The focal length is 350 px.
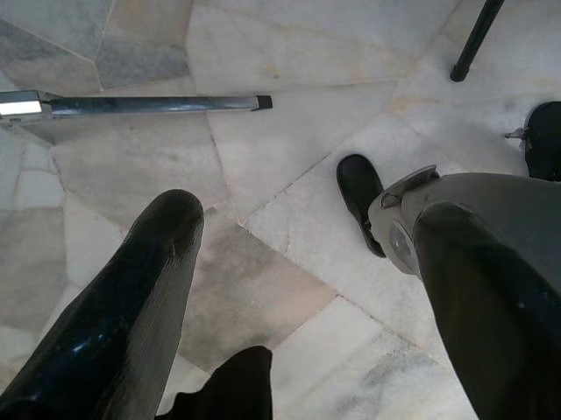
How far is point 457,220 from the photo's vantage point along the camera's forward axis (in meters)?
0.086

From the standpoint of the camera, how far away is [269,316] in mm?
614

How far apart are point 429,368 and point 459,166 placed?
35.2 centimetres

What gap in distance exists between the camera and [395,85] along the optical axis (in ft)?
1.813

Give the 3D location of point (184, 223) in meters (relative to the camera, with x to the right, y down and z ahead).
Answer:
(-0.024, 0.003, 0.085)

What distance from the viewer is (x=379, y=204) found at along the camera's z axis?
1.235ft

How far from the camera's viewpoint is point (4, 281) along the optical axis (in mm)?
608

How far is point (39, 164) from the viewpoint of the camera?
58.3cm

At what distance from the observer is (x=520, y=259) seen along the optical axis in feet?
0.226

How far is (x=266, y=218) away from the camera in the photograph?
59.8cm

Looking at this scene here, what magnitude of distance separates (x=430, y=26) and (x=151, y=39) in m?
0.432

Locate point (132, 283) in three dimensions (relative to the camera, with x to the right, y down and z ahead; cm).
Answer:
(-2.6, 1.2, 6.0)

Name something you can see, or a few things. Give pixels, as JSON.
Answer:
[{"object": "metal bar", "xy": [131, 104]}]

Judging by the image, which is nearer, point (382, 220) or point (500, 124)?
point (382, 220)

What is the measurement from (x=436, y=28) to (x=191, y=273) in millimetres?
587

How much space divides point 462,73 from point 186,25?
1.401ft

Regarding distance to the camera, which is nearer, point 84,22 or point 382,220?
point 382,220
